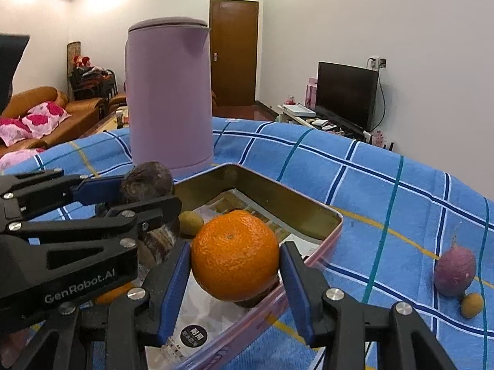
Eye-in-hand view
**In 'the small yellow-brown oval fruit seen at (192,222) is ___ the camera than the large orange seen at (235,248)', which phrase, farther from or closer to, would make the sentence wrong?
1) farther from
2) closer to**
2)

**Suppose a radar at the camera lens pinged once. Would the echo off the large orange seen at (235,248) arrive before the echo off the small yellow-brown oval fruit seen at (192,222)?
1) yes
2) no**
1)

